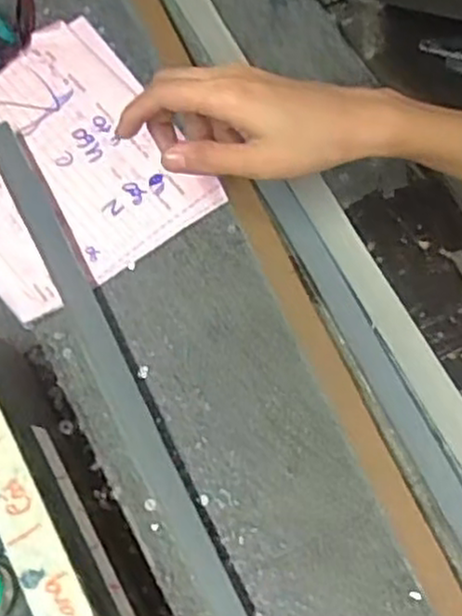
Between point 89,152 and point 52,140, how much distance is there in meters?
0.03

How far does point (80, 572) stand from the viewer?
34.8 centimetres

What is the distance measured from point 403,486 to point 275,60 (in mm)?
324

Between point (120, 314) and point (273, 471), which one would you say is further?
point (120, 314)

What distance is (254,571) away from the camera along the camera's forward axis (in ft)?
1.34

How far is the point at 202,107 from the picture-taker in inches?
15.85

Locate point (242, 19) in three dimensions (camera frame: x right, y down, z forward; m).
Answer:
(0.011, -0.216, 0.554)

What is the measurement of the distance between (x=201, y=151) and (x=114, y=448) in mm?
185

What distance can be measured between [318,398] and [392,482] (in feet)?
0.23

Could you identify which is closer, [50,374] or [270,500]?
[270,500]

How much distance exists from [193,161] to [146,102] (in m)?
0.04

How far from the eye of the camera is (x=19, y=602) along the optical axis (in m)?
0.34

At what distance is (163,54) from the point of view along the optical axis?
1.780ft

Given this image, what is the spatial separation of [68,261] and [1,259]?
0.05m

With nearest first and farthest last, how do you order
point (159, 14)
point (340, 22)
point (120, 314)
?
point (120, 314)
point (159, 14)
point (340, 22)

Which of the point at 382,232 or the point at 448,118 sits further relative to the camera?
the point at 382,232

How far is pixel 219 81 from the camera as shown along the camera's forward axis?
1.309 ft

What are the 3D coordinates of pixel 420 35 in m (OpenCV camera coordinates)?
(0.374, -0.532, 1.394)

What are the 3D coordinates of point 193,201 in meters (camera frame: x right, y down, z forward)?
(-0.023, -0.073, 0.508)

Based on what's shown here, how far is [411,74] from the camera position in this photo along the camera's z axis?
59.32 inches

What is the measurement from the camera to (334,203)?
1.583ft

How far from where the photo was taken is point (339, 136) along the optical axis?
399 mm

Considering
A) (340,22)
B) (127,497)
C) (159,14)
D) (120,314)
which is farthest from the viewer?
(340,22)
